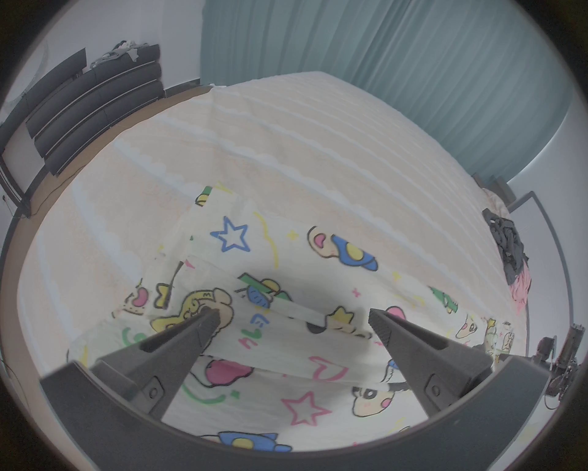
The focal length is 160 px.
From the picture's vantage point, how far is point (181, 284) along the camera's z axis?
0.278 ft

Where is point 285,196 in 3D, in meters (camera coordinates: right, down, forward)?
(-0.007, -0.036, 0.146)

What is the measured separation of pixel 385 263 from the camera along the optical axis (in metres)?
0.137

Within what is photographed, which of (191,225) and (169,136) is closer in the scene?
(191,225)

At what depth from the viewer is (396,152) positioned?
0.287 metres

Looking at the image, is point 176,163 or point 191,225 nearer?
point 191,225

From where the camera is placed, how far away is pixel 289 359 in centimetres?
7.8

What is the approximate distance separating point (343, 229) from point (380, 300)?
0.070m

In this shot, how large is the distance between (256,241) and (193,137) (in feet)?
0.541

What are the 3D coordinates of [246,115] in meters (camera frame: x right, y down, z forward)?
(-0.073, -0.187, 0.206)

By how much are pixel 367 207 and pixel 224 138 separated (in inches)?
7.46

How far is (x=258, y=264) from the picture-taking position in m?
0.103

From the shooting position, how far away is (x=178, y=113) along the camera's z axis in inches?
6.90

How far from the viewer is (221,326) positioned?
8.2 cm

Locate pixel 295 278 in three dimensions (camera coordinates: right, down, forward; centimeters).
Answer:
(0.2, 2.8, 10.4)

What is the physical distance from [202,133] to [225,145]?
0.044 meters

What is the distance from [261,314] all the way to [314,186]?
13.0cm

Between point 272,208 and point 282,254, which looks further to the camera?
point 272,208

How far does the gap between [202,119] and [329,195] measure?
209 mm

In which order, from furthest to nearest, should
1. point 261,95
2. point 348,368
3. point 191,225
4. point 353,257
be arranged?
point 261,95 → point 353,257 → point 191,225 → point 348,368

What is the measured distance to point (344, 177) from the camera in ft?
0.602

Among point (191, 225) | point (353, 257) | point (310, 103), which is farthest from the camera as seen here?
point (310, 103)

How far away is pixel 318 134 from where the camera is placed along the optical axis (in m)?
0.222
